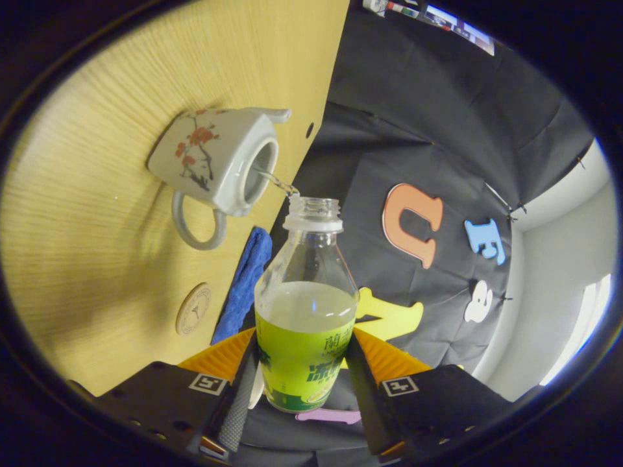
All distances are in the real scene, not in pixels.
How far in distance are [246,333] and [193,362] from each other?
0.154 feet

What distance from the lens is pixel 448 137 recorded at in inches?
26.88

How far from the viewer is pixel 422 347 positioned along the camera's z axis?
0.61 meters

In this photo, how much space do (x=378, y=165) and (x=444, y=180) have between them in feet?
1.20

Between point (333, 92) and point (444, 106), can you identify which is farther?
point (333, 92)

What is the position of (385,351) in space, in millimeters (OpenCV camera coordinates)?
(41, 73, 91)

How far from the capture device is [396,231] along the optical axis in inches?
27.26

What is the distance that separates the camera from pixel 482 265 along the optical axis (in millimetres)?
778

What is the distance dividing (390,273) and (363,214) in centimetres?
24.3

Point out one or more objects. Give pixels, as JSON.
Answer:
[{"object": "water bottle", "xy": [306, 312]}, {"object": "bench", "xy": [103, 215]}, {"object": "blue cloth", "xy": [244, 285]}, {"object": "teapot", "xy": [217, 161]}]

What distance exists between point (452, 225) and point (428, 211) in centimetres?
16.4

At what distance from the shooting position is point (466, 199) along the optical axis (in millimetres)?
830

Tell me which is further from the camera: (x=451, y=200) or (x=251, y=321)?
(x=451, y=200)

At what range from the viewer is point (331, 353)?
0.308 feet

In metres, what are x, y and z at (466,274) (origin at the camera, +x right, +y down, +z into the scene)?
(0.708, 0.203, 0.736)

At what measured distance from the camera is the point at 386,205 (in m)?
0.71

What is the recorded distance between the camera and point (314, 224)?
0.10 m

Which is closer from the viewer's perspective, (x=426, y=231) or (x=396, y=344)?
(x=396, y=344)
